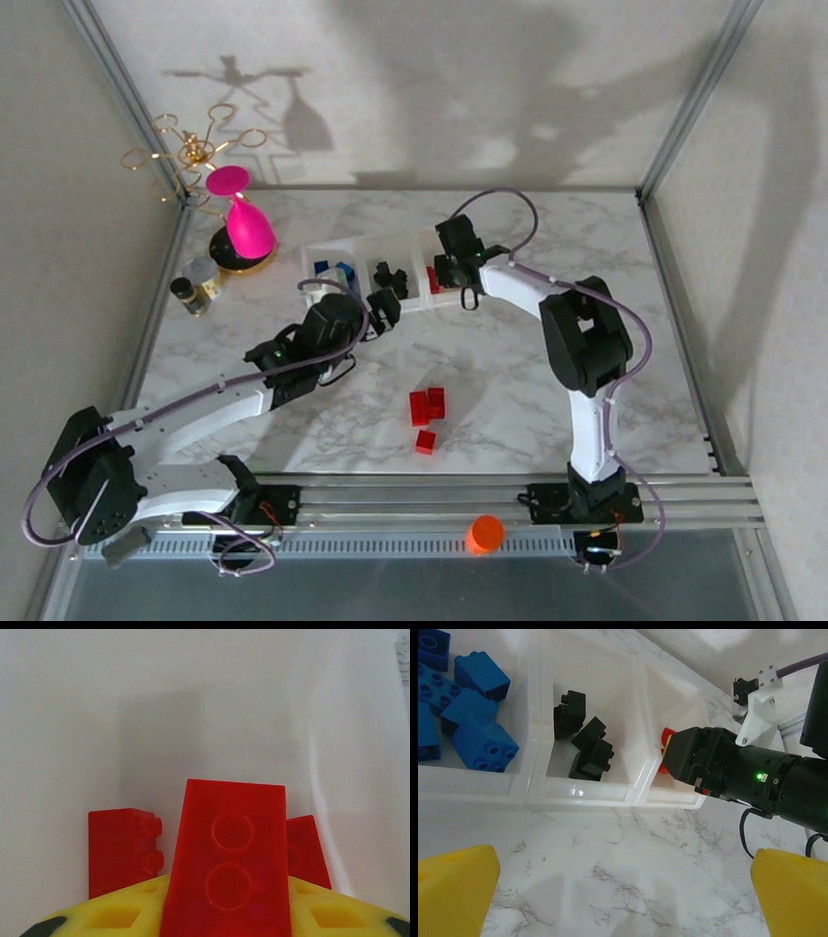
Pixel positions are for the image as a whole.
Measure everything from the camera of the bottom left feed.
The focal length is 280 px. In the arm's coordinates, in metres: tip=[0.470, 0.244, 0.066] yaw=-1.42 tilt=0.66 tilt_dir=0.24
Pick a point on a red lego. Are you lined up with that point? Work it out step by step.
Red lego: pixel (227, 866)
Spot straight below the gripper: (227, 890)
Error right in the image ≈ 0.001 m
Error up in the image ≈ 0.009 m
Image right, in the arm's axes = (cos(yaw), sin(yaw)) = (cos(-1.42), sin(-1.42)) = (0.150, -0.989)
Image up, in the arm's axes = (-sin(yaw), cos(yaw)) = (0.989, 0.150)
Move = error right * image right + error up * image up = 0.001 * (0.150, -0.989) + 0.009 * (0.989, 0.150) = (0.009, 0.000) m
Goal = tip + move = (0.470, 0.244) + (0.009, 0.000) = (0.479, 0.244) m
Distance to move = sqrt(0.009^2 + 0.000^2) = 0.009 m
Lined up (within 0.02 m)? 0.009 < 0.02, so yes
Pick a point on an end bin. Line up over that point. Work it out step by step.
End bin: pixel (212, 696)
Spot straight below the gripper: (227, 890)
Error right in the image ≈ -0.012 m
Error up in the image ≈ 0.097 m
Image right, in the arm's axes = (cos(yaw), sin(yaw)) = (cos(-1.42), sin(-1.42)) = (0.150, -0.989)
Image up, in the arm's axes = (-sin(yaw), cos(yaw)) = (0.989, 0.150)
Move = error right * image right + error up * image up = -0.012 * (0.150, -0.989) + 0.097 * (0.989, 0.150) = (0.094, 0.026) m
Goal = tip + move = (0.470, 0.244) + (0.094, 0.026) = (0.564, 0.270) m
Distance to move = sqrt(0.094^2 + 0.026^2) = 0.098 m
Lined up before moving (within 0.02 m)? 0.098 >= 0.02, so no
